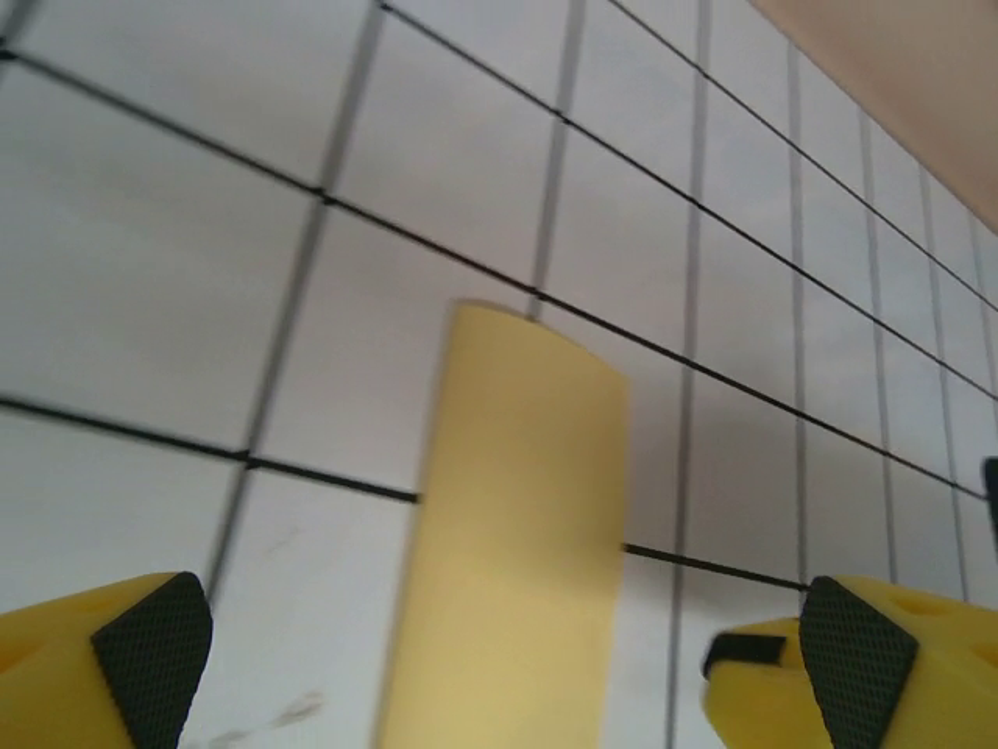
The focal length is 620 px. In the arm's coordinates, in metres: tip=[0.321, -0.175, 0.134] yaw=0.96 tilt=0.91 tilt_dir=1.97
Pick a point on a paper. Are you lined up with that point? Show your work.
Paper: pixel (515, 531)
Where the gripper would land if lowered straight down: (277, 575)
Gap right in the image ≈ 0.090 m
Gap up in the image ≈ 0.016 m
Image right, in the arm's axes = (cos(yaw), sin(yaw)) = (cos(0.96), sin(0.96)) = (0.574, 0.819)
Image up, in the arm's axes = (-sin(yaw), cos(yaw)) = (-0.819, 0.574)
Move = gap right × image right + gap up × image up = 0.090 × (0.574, 0.819) + 0.016 × (-0.819, 0.574) = (0.039, 0.083) m
Target = tip + move = (0.321, -0.175) + (0.039, 0.083) = (0.360, -0.092) m
Length of the move = √(0.039² + 0.083²) = 0.092 m
Lined up (within 0.02 m)? 0.092 ≥ 0.02, so no
